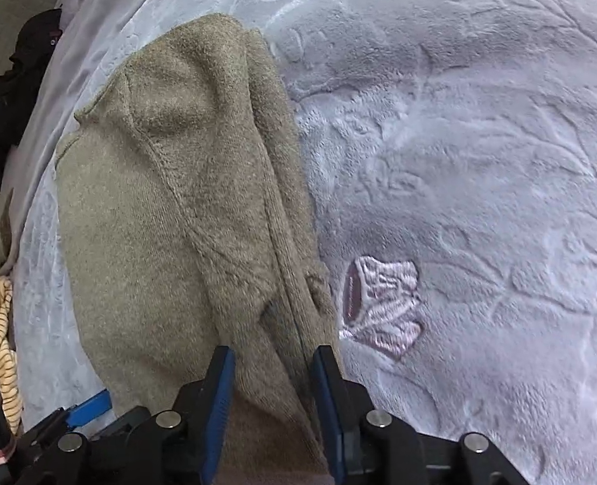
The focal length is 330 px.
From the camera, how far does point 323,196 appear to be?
0.519 feet

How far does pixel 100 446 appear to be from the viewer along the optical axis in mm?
62

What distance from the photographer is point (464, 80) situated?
0.12 m

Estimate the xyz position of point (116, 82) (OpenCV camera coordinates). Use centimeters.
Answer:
(-12.5, -11.7, 18.9)

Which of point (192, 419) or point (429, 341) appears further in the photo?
point (429, 341)

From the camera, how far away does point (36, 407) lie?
0.46m

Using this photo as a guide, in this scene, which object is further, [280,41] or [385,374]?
[280,41]

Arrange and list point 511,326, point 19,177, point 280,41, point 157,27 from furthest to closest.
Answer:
1. point 19,177
2. point 157,27
3. point 280,41
4. point 511,326

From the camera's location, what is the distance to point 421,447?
0.06 m

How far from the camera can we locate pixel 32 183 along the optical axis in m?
0.51

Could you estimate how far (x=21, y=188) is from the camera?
583 mm

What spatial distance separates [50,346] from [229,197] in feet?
1.55

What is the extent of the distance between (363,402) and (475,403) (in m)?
0.06

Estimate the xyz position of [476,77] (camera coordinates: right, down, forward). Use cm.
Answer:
(7.9, -7.4, 11.8)

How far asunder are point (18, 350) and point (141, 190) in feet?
2.46

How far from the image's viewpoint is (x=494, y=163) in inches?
4.44

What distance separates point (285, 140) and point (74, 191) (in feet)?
0.59

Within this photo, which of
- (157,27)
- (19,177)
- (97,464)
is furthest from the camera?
(19,177)

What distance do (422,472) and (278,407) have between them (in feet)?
0.29

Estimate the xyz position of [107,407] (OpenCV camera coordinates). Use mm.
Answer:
(-140, 119, 192)

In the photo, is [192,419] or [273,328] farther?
[273,328]

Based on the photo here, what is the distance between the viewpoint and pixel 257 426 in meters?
0.14

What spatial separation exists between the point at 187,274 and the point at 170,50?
13.5 cm
